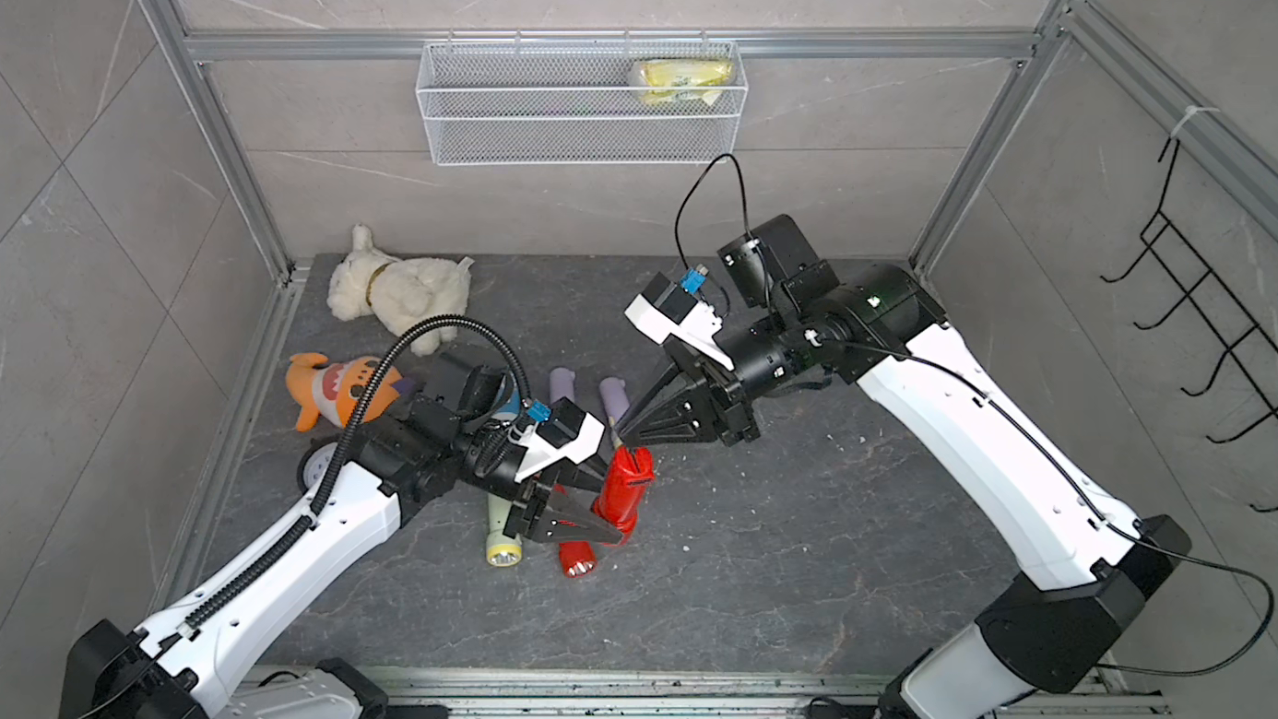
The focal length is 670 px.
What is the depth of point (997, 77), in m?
0.997
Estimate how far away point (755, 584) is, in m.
0.868
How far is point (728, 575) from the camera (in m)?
0.872
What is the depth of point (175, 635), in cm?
41.9
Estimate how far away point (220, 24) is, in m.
0.928
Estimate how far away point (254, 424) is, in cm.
103.2
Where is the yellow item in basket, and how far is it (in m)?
(668, 79), 0.864 m
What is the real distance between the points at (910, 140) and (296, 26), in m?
0.945
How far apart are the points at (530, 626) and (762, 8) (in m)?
0.864
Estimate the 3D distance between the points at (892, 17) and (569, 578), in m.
0.872
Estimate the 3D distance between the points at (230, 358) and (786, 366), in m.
0.932
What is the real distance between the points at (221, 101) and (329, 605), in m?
0.742
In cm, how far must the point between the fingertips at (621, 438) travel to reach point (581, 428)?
3.8
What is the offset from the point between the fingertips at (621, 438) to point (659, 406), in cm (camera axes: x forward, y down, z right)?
-2.3, -3.0, 3.0
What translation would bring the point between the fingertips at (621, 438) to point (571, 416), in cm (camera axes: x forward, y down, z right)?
-1.2, -2.1, -4.2
